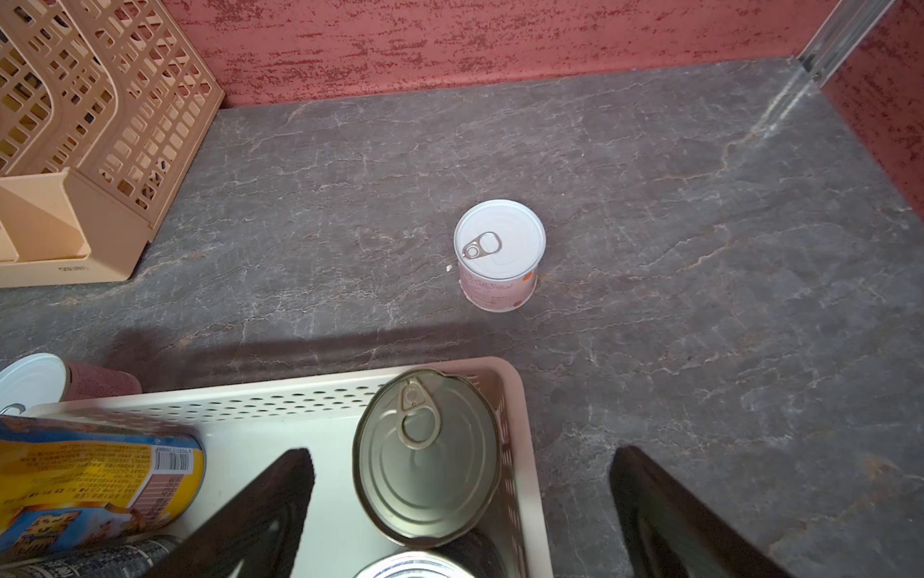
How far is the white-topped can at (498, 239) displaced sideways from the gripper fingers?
right by 33 mm
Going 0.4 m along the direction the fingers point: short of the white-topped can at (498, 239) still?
no
